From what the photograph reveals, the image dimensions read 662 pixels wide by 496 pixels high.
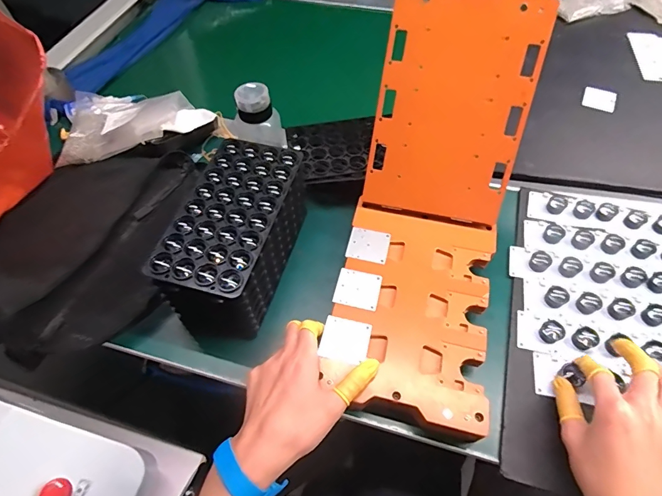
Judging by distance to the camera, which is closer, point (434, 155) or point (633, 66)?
point (434, 155)

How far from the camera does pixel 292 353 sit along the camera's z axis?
1.265 feet

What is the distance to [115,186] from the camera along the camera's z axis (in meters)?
0.515

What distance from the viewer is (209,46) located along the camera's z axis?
0.928 m

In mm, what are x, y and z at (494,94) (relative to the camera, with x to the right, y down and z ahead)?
(174, -164, 426)

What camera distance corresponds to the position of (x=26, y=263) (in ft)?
1.487

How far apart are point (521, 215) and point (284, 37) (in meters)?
0.722

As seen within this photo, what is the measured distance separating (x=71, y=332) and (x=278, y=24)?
790 mm

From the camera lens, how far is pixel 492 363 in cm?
42.4

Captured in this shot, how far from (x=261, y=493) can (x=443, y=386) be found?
7.40 inches

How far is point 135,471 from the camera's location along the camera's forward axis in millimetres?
479

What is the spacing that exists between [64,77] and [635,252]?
0.881 meters

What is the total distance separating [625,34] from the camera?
0.712 m

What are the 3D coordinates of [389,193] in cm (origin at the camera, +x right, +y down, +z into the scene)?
(7.1, -6.6, 48.4)

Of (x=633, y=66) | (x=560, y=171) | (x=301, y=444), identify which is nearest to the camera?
(x=301, y=444)

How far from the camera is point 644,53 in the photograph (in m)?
0.677

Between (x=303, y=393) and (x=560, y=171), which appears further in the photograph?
(x=560, y=171)

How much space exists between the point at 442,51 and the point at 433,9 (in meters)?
0.042

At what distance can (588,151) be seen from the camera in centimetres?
57.6

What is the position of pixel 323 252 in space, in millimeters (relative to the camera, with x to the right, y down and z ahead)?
(-10, 6, 503)

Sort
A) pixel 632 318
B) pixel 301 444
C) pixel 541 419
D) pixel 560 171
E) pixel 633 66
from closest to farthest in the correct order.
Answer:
pixel 301 444 < pixel 541 419 < pixel 632 318 < pixel 560 171 < pixel 633 66

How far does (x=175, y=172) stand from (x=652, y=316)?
595 mm

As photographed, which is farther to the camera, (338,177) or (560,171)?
(560,171)
